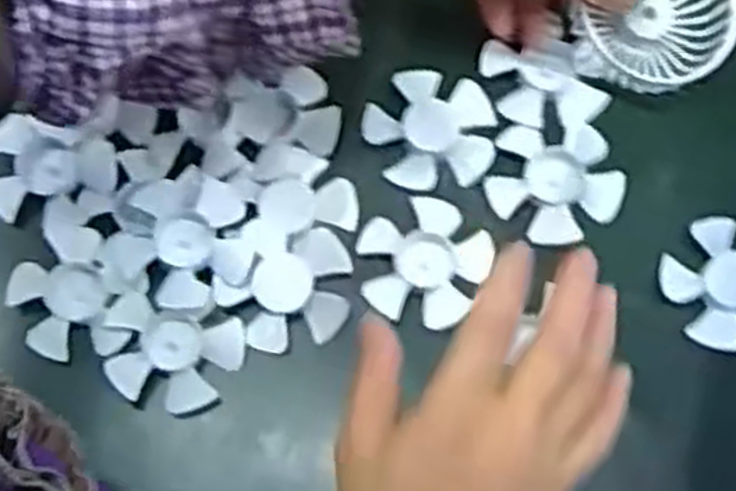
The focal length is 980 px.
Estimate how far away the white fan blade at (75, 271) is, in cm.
51.2
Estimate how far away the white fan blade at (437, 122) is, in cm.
53.5
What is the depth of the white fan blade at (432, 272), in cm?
51.9
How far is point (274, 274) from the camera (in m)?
0.502
